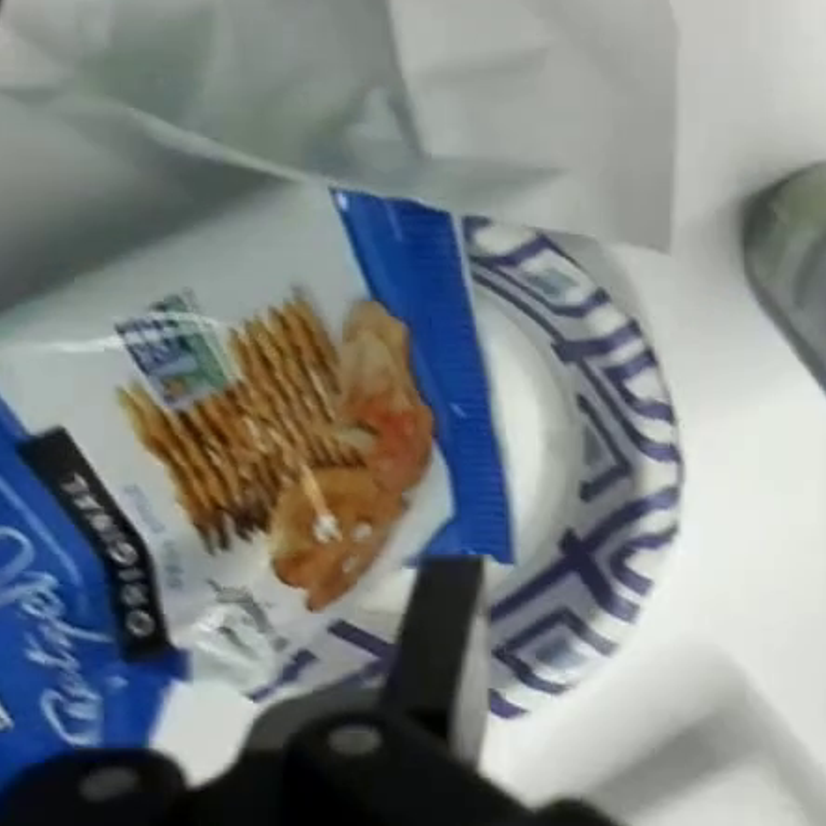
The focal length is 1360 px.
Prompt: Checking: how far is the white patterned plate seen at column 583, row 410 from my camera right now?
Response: about 358 mm

